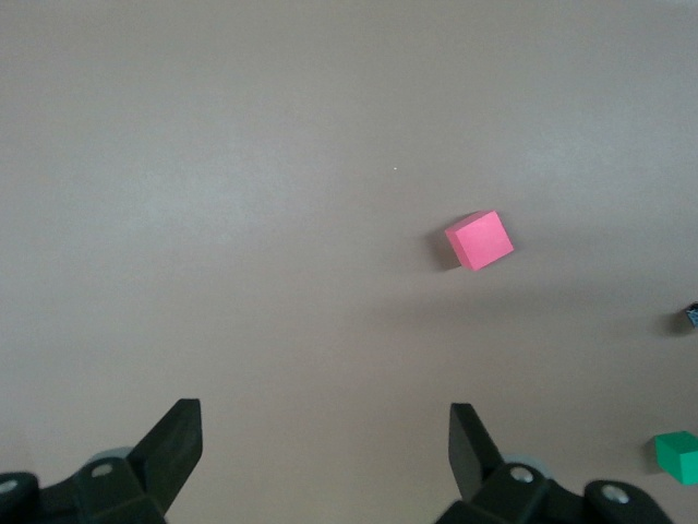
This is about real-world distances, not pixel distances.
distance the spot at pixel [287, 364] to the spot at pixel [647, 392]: 0.552 m
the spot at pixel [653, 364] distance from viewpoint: 0.637 m
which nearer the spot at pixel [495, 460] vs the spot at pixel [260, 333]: the spot at pixel [495, 460]
